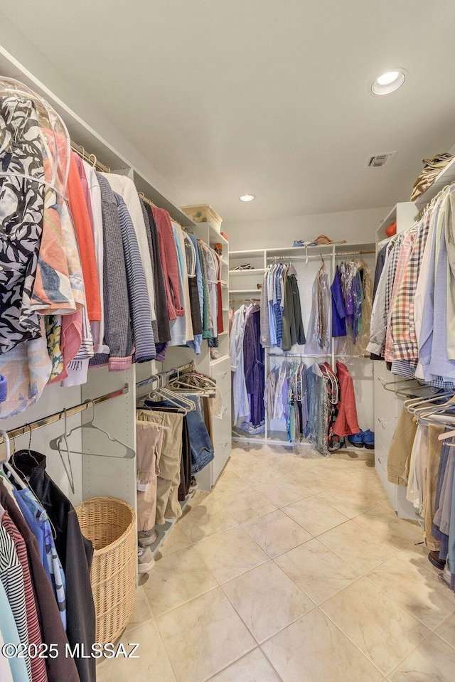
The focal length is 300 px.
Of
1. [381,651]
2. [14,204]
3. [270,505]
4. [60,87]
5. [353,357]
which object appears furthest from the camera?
[353,357]

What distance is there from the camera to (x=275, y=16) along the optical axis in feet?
3.92

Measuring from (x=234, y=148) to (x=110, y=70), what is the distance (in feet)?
2.90

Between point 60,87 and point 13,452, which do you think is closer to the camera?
point 13,452

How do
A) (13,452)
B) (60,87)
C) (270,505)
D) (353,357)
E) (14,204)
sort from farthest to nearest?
(353,357)
(270,505)
(60,87)
(13,452)
(14,204)

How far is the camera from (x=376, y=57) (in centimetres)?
138

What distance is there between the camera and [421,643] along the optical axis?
4.08 ft

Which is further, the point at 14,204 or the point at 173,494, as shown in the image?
the point at 173,494

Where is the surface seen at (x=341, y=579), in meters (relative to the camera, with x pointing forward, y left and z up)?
(1.57, -0.61, -1.27)

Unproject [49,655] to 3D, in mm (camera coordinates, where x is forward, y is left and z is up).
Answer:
(736, 444, -784)

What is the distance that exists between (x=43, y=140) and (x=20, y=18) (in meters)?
1.06

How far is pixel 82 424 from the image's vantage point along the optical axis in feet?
4.83

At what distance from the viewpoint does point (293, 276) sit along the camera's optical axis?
324cm

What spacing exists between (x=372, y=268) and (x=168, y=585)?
3278mm

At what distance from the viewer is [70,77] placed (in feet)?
4.96

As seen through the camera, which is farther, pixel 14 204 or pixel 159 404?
pixel 159 404

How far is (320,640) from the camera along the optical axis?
1254 millimetres

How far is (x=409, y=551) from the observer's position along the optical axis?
69.7 inches

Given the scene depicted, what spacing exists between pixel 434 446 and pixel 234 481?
1602mm

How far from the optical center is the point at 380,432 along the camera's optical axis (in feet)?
8.27

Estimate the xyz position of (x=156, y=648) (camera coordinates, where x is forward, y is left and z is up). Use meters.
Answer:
(1.23, 0.29, -1.28)

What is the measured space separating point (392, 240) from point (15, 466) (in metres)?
2.42

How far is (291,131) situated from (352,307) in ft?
5.53
